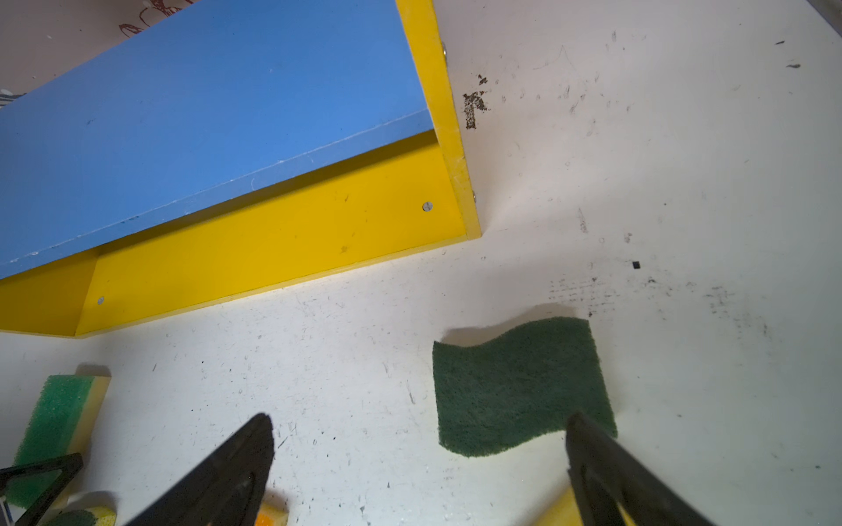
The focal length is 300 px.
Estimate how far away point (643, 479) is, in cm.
6.7
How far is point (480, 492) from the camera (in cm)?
20.2
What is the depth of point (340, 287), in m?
0.287
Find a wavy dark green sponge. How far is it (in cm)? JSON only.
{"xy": [519, 387], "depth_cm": 19.6}
